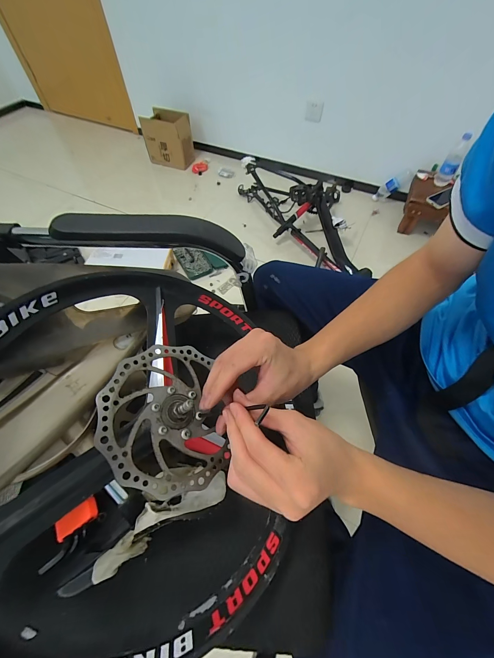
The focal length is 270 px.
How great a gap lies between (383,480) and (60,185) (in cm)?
190.4

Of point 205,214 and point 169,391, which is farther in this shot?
point 205,214

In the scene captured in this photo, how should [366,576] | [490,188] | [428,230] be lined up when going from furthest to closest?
1. [428,230]
2. [366,576]
3. [490,188]

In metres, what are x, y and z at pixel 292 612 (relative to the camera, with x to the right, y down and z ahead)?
(0.052, 0.327, 0.309)

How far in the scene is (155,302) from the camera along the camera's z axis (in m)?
0.387

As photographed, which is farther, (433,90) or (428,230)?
(428,230)

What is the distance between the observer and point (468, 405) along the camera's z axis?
357 millimetres

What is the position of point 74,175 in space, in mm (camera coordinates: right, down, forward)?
(-912, -814, 1416)

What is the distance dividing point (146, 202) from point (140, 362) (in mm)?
1488

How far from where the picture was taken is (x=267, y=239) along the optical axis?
1.423m

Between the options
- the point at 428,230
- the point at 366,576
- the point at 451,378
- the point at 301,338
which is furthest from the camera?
the point at 428,230

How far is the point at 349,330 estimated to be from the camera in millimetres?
323

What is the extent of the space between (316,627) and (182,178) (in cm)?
183.6

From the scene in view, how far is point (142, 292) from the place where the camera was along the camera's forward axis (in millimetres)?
383

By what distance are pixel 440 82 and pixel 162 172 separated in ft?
4.616

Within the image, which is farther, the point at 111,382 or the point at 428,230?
the point at 428,230

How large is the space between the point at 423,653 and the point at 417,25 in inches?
55.65

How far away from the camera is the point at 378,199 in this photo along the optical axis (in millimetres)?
1529

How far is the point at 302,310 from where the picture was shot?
0.541 metres

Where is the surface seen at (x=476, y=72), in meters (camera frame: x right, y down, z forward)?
(0.915, -1.023, 1.066)

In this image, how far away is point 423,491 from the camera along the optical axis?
9.18 inches

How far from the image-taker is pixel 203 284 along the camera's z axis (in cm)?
120.3

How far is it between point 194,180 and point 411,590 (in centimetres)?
181.3
